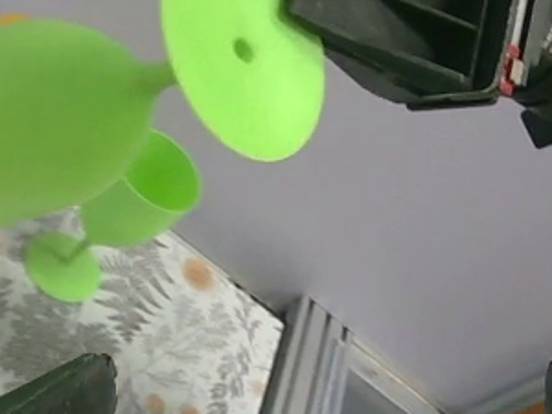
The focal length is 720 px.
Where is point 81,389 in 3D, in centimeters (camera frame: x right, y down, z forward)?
(-3.5, 3.3, 13.2)

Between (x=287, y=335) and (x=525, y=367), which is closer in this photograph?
(x=287, y=335)

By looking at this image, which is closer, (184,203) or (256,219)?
(184,203)

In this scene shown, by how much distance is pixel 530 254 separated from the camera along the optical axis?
0.807 meters

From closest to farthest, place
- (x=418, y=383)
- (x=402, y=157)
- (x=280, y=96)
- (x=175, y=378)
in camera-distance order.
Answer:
(x=280, y=96) < (x=175, y=378) < (x=402, y=157) < (x=418, y=383)

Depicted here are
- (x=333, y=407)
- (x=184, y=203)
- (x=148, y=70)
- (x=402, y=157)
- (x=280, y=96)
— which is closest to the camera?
(x=280, y=96)

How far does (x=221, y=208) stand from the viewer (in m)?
0.851

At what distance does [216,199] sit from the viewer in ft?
2.771

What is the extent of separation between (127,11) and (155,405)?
0.381 m

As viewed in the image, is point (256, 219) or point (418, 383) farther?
point (418, 383)

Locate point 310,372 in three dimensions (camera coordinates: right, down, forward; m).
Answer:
(0.041, 0.196, 0.836)

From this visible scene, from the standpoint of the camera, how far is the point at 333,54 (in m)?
0.276

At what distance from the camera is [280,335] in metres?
0.849

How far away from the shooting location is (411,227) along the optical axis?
32.30 inches

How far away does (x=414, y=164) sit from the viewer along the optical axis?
770 millimetres

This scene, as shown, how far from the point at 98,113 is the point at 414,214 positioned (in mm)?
582

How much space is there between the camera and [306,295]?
911 mm

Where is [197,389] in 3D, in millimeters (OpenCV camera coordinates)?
(-78, 184, 718)

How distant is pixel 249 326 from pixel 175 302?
0.098 m

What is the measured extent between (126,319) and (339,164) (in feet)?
0.913

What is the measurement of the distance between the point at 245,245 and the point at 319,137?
0.183m

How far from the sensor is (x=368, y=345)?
940 mm

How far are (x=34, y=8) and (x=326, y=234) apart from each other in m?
0.388
